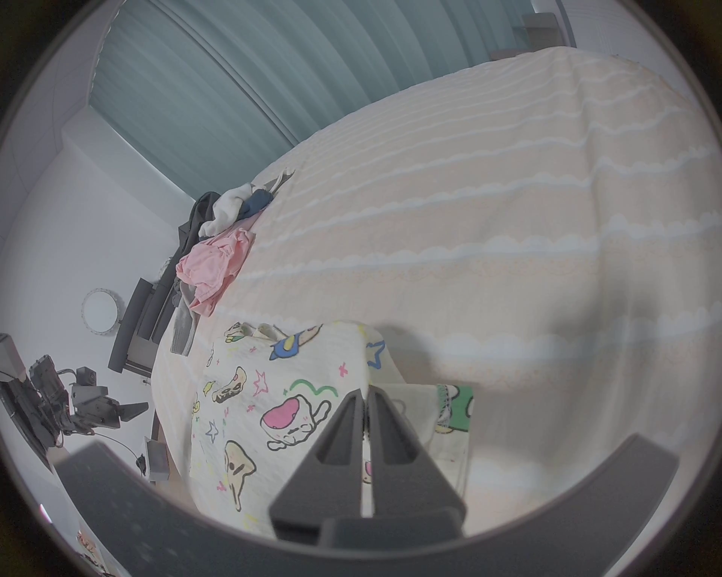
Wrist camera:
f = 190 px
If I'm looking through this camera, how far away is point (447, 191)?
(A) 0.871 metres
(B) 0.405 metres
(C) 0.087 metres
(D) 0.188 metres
(D)
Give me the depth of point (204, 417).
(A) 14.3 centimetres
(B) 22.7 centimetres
(A)
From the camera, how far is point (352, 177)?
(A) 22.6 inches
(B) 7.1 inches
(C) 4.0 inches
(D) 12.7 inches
(D)
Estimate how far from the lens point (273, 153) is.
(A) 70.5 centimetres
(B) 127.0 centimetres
(B)
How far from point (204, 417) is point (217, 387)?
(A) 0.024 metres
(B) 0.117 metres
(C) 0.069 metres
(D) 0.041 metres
(D)
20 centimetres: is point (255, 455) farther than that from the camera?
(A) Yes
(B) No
(B)
